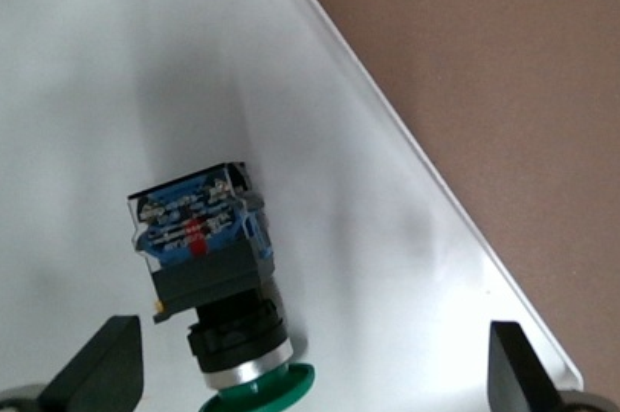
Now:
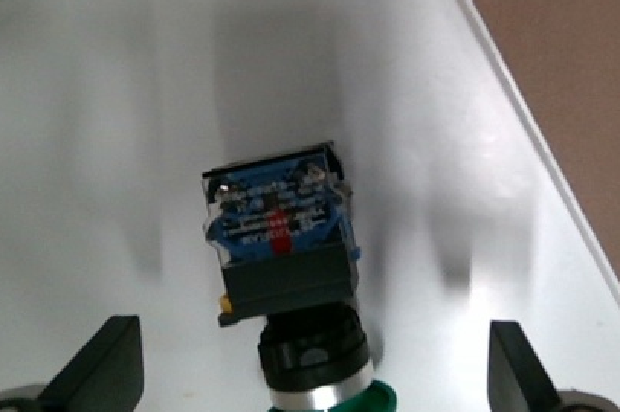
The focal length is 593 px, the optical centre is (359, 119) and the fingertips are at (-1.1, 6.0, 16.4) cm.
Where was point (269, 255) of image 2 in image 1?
[189, 257]
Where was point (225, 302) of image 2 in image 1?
[157, 303]
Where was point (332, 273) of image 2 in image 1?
[241, 266]
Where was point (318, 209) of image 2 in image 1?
[224, 215]
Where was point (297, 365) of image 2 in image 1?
[219, 347]
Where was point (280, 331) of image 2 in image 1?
[204, 321]
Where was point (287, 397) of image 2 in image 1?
[217, 376]
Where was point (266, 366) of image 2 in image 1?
[196, 353]
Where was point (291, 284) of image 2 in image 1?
[209, 279]
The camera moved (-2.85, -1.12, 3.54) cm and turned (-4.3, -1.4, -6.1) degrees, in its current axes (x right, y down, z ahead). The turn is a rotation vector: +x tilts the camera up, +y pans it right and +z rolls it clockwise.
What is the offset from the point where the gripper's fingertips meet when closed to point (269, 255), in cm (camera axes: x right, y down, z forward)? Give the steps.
In image 1: (189, 257)
Lens distortion: small
Without the rotation = (189, 257) rotated by (4.3, 1.4, 6.1) degrees = (196, 193)
Disparity in x = 196 - 269 = -73 px
Pixels from centre = 196 - 359 = -163 px
Depth = (focal length · move right - pixels from centre · move ahead) / disparity = (593 · (-2.85) - (-163) · 3.54) / (-73) = (-1690.05 - (-577.02)) / (-73) = -1113.03 / (-73) = 15.2 cm
Right of the camera = (x - centre x) · depth / focal length = (269 - 359) · 15.2 / 593 = -2.3 cm
Down from the camera = (y - centre y) · depth / focal length = (255 - 119) · 15.2 / 593 = 3.5 cm
Offset = (right, down, depth) - fingertips = (-2.3, 3.5, 15.2) - (-1.1, 6.0, 16.4) = (-1.2, -2.5, -1.2) cm
Would closing now pinch that exact spot? no
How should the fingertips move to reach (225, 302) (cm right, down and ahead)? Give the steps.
In image 1: (157, 303)
Lens distortion: small
Without the rotation = (157, 303) rotated by (4.3, 1.4, 6.1) degrees = (161, 233)
Disparity in y = 233 - 302 = -69 px
Pixels from centre = 233 - 119 = 114 px
Depth = (focal length · move down - pixels from centre · move ahead) / disparity = (593 · (-1.12) - 114 · 3.54) / (-69) = (-664.16 - 403.56) / (-69) = -1067.72 / (-69) = 15.5 cm
Right of the camera = (x - centre x) · depth / focal length = (225 - 359) · 15.5 / 593 = -3.5 cm
Down from the camera = (y - centre y) · depth / focal length = (302 - 119) · 15.5 / 593 = 4.8 cm
Offset = (right, down, depth) - fingertips = (-3.5, 4.8, 15.5) - (-1.1, 6.0, 16.4) = (-2.4, -1.2, -0.9) cm
Would closing now pinch that exact spot? maybe
